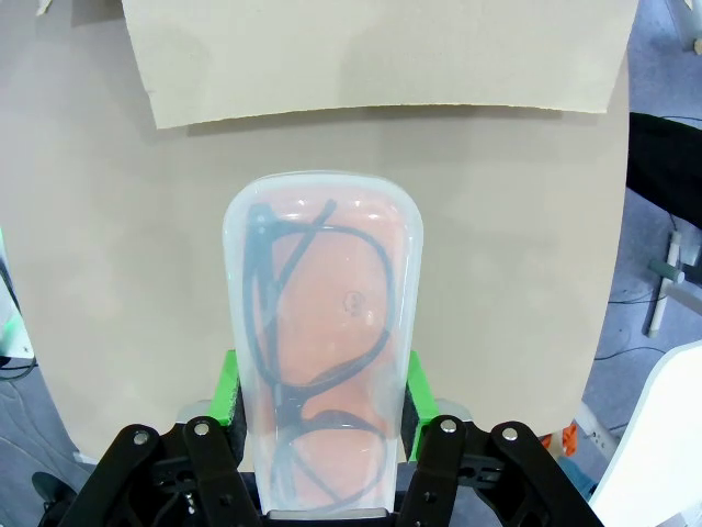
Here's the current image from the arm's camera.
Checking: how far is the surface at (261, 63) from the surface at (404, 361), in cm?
19.1 centimetres

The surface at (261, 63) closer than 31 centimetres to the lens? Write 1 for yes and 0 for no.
1

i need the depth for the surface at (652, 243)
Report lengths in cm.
132.1 centimetres

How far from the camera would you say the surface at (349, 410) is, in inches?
4.9 inches

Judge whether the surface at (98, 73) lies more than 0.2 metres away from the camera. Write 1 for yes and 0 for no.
1

